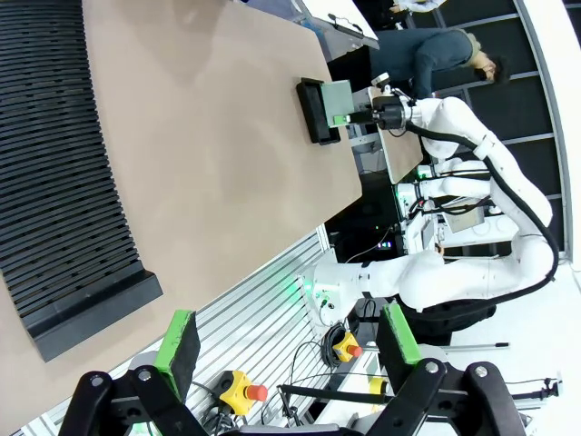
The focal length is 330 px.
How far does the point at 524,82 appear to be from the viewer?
3379 millimetres

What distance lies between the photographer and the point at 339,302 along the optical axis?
100.2cm

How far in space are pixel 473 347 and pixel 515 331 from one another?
553 mm

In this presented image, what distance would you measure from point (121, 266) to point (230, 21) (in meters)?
0.57

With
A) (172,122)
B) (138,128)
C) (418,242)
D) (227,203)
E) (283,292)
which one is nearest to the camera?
(138,128)

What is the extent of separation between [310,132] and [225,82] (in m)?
0.31

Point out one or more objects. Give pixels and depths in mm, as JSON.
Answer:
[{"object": "tray", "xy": [313, 113], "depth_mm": 837}]

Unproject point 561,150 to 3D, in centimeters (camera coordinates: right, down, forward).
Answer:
(364.0, -97.4, 326.2)

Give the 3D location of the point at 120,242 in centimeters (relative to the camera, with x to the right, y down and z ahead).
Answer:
(-21.0, 2.5, 36.9)

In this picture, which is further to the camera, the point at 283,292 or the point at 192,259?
the point at 283,292

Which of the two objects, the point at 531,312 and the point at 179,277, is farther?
the point at 531,312

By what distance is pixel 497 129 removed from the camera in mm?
3865

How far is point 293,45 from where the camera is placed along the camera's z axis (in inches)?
33.38

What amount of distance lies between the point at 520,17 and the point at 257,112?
15.314ft

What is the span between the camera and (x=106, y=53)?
387mm

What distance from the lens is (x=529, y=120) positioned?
11.621ft

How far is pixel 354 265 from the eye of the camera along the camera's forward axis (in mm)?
996

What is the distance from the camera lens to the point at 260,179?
657mm
